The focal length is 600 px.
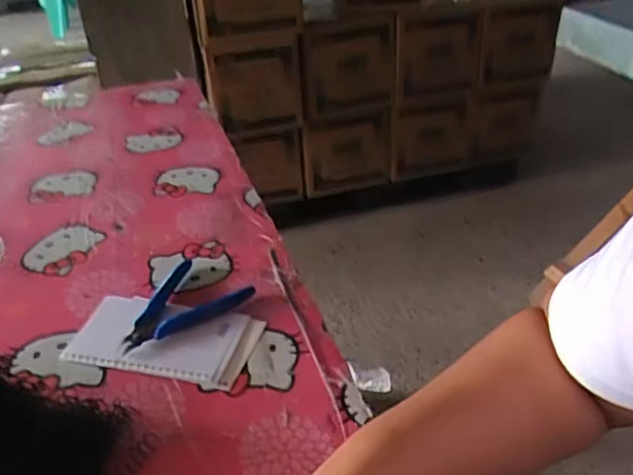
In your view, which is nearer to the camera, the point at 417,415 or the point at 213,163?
the point at 417,415

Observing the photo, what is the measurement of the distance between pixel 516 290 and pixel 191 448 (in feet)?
5.363

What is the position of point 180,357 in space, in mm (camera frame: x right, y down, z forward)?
(-108, 95, 474)

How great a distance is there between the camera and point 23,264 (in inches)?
23.72

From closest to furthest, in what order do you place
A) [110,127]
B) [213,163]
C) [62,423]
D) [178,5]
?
[62,423] → [213,163] → [110,127] → [178,5]

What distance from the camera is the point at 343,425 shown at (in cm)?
42.8

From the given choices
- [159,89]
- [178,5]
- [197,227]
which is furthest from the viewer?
[178,5]

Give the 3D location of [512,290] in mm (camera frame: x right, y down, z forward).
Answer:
(616, 166, 1873)

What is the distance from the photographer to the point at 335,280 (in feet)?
6.283

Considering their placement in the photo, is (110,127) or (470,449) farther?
(110,127)

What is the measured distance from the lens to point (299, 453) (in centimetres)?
40.9

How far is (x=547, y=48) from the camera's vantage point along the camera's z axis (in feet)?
7.035

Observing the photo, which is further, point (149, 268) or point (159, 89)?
point (159, 89)

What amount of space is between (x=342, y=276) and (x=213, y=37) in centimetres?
82.6

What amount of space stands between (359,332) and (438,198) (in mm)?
803

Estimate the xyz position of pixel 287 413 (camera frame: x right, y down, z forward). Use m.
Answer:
(-0.021, 0.127, 0.432)

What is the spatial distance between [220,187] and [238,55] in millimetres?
1153

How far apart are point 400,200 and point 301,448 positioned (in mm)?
1962

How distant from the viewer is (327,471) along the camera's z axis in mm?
267

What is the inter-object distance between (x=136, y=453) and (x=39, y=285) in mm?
238

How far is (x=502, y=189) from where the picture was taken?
225.0 cm

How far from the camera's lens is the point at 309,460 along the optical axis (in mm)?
404

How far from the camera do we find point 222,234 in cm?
62.2
